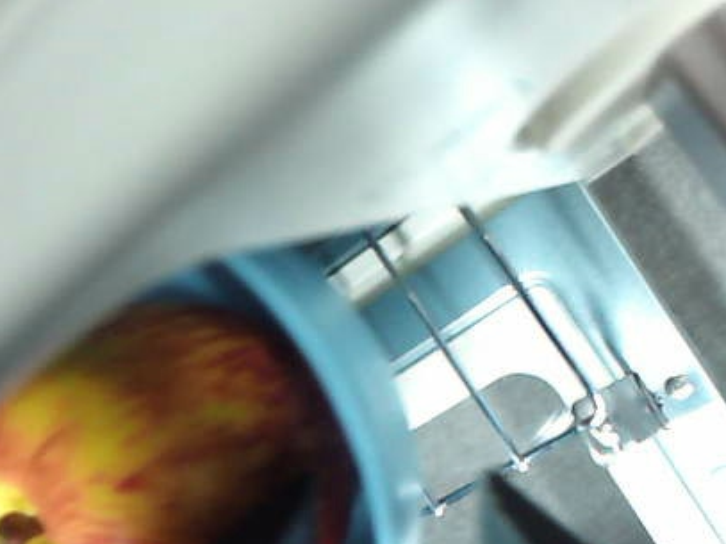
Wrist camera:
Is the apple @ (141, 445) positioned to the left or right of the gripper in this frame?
It's left for the apple @ (141, 445).

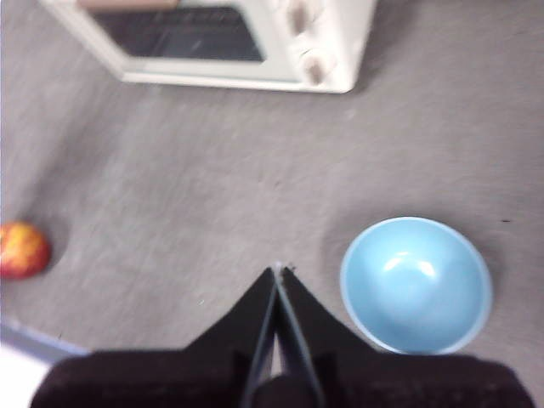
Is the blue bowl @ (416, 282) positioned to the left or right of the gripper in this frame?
It's right for the blue bowl @ (416, 282).

